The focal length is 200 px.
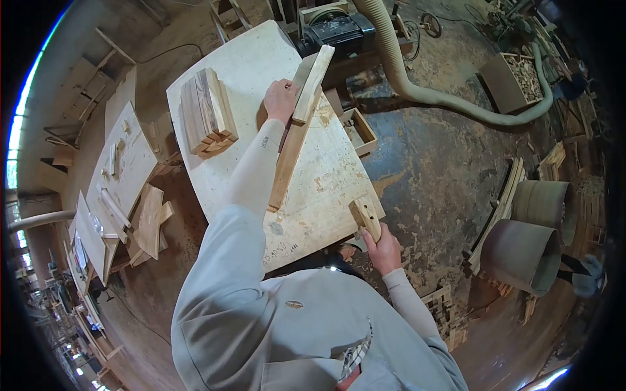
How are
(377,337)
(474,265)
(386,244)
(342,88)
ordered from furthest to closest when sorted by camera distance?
(474,265)
(342,88)
(386,244)
(377,337)

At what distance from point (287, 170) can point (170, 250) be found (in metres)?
1.910

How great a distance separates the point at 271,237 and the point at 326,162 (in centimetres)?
27.2

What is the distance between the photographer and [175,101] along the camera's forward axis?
22.27 inches

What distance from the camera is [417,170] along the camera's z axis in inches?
56.98

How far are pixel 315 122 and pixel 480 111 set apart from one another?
1969 millimetres

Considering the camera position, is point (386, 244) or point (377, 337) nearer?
point (377, 337)

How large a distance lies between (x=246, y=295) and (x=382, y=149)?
1.458 meters

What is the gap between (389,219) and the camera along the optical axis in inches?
57.71

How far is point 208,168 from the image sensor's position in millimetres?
571

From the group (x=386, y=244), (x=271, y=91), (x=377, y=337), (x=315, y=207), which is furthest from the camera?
(x=315, y=207)

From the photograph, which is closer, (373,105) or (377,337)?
(377,337)

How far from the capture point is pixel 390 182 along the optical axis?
1.476m

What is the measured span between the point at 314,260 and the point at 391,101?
4.498ft

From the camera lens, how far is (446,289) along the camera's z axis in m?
1.369

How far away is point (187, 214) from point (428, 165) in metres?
2.174

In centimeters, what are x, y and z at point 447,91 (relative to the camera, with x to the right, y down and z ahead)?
(124.9, -99.2, 138.1)

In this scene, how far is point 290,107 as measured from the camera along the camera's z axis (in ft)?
1.523

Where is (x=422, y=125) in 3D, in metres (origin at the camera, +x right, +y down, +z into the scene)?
(0.897, -0.594, 1.423)

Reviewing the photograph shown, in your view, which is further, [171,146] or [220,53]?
[171,146]

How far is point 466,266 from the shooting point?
1.459 metres

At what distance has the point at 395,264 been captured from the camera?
0.498 metres

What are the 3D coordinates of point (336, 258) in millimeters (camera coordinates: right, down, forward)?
(164, 451, 1417)
